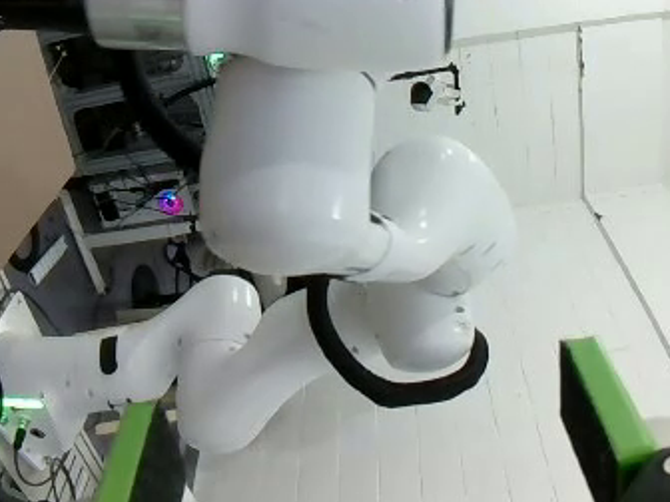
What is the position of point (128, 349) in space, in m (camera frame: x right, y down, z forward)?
(-0.266, 0.131, 0.907)

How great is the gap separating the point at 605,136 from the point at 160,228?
2.57m

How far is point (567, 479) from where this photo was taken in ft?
8.41

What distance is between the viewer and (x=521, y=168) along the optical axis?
13.210ft

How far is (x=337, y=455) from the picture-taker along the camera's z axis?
2.96 meters

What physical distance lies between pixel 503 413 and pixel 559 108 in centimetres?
179.3

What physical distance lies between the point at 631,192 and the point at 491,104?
1.02m

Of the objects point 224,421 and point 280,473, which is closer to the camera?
point 224,421

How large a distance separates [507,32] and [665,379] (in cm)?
194.3

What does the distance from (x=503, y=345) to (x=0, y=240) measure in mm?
2778

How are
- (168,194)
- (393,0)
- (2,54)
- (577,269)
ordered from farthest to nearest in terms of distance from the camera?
(577,269) → (168,194) → (2,54) → (393,0)

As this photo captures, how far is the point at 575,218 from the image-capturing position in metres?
3.97

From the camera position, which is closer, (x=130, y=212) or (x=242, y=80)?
(x=242, y=80)

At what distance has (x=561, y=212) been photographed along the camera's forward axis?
4058 millimetres

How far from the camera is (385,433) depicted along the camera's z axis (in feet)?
9.87

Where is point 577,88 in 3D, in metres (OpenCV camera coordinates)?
(1.335, -0.874, 3.747)

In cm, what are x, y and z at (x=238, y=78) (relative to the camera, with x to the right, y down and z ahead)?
(-5.0, -8.9, 36.5)

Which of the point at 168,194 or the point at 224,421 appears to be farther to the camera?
the point at 168,194

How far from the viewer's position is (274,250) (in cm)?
37.4

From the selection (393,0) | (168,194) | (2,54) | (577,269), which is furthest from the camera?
(577,269)

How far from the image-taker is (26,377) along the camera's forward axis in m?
0.88

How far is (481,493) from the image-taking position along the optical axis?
2624 mm

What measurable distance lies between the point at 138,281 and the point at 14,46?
2098 mm
